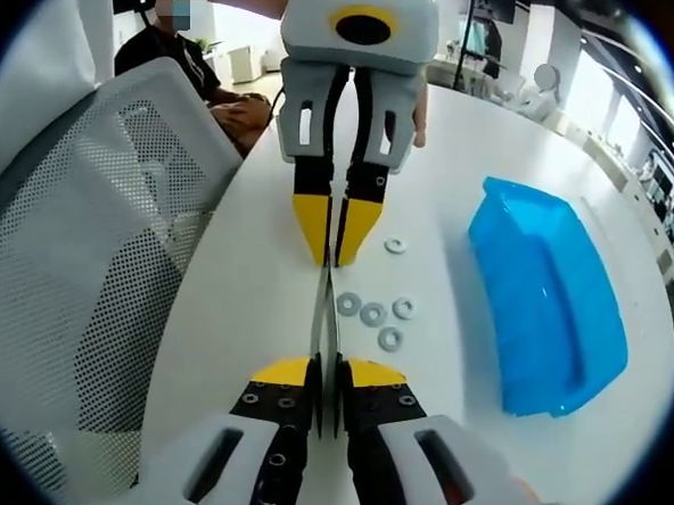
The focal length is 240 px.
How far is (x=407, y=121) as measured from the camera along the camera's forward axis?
11.8cm

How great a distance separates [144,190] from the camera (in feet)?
0.515

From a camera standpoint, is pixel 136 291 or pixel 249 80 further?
pixel 249 80

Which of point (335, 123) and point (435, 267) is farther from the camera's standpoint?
point (335, 123)

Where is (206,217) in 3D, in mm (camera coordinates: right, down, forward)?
(-127, -34, 209)

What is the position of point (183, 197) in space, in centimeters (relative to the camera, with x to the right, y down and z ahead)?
(-14.6, -5.3, 19.3)

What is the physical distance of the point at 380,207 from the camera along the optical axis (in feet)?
0.445

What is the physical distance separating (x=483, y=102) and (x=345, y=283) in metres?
0.729

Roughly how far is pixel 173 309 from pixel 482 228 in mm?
233

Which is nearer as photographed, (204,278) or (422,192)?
(204,278)

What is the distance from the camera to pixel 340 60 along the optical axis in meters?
0.098

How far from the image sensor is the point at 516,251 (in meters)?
0.119

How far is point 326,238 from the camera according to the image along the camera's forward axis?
14.3cm

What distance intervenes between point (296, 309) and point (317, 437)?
0.077 meters

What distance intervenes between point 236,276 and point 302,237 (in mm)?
56

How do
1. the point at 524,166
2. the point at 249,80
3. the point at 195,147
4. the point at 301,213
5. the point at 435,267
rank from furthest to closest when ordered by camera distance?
the point at 249,80, the point at 524,166, the point at 195,147, the point at 435,267, the point at 301,213

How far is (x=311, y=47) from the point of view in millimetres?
83

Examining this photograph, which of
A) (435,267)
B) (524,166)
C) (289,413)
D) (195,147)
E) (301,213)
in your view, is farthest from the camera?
(524,166)

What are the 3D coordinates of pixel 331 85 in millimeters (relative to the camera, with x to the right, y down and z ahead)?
(-2, -92, 110)

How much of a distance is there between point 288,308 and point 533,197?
0.706 ft

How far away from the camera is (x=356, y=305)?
144 millimetres

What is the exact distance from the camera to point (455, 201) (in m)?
0.210

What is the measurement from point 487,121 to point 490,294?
463mm
